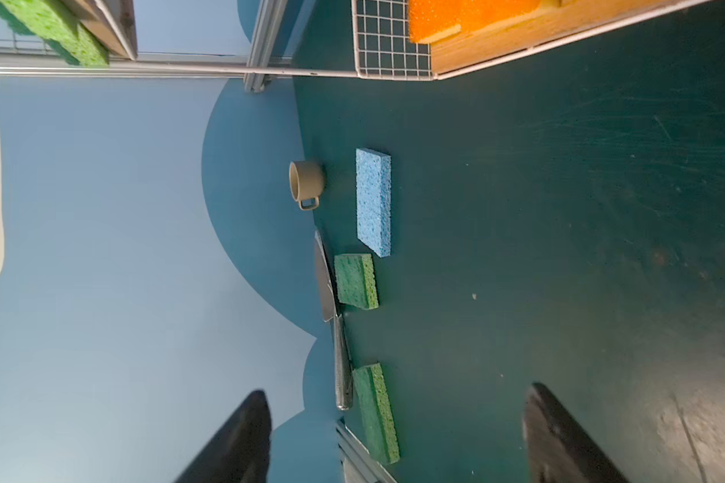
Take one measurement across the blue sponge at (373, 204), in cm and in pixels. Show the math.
True size ≈ 12.0 cm
Opposite edges: (373, 150), (373, 250)
Apparent size = 250 - 150 = 100 px
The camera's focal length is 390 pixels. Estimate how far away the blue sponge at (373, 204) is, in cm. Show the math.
Depth = focal length * true size / apparent size = 390 * 12.0 / 100 = 46.8 cm
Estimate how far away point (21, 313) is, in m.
0.639
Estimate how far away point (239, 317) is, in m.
0.770
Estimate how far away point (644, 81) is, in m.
0.200
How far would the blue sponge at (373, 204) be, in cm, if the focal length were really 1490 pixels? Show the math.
Depth = focal length * true size / apparent size = 1490 * 12.0 / 100 = 178.8 cm
